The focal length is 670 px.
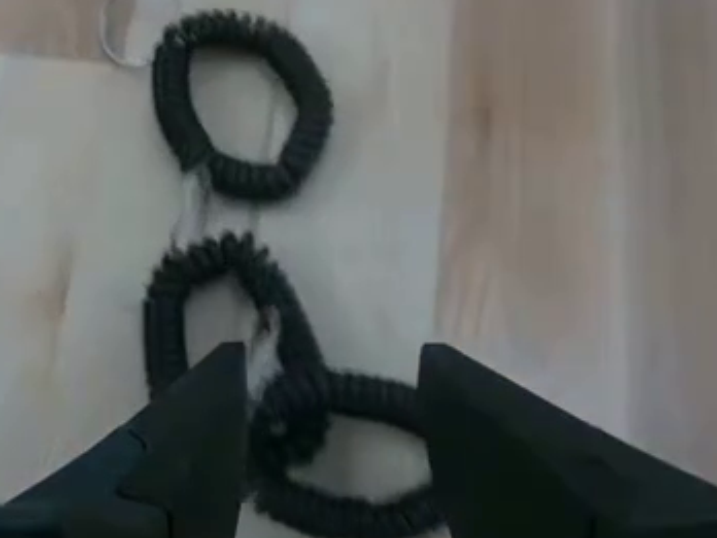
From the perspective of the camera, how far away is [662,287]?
164mm

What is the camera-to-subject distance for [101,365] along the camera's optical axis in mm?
148

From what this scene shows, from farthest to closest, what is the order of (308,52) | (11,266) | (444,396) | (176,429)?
(308,52) > (11,266) > (444,396) > (176,429)

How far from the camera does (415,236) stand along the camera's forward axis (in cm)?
16.3

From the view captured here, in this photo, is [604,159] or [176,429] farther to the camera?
[604,159]

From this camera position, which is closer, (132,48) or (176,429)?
(176,429)

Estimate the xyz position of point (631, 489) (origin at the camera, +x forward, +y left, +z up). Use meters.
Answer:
(0.065, -0.025, -0.020)

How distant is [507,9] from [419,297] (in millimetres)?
84

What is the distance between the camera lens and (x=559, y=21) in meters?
0.18

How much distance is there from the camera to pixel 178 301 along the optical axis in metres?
0.15

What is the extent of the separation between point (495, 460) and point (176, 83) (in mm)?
122

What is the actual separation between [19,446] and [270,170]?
85 mm

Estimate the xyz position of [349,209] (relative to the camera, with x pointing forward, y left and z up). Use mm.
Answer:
(163, 3, 14)

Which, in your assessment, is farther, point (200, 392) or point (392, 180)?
point (392, 180)

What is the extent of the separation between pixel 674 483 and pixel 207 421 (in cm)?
4.8

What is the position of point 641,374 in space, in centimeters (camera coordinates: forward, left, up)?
(15.7, -6.2, -2.3)

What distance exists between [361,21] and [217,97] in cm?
4.4

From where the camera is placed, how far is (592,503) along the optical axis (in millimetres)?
63

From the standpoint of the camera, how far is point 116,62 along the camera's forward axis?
0.17 m

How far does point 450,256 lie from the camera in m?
0.16

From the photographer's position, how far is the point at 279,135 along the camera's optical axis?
0.17m

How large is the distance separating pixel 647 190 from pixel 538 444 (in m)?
0.12

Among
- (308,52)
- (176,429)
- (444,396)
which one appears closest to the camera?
(176,429)
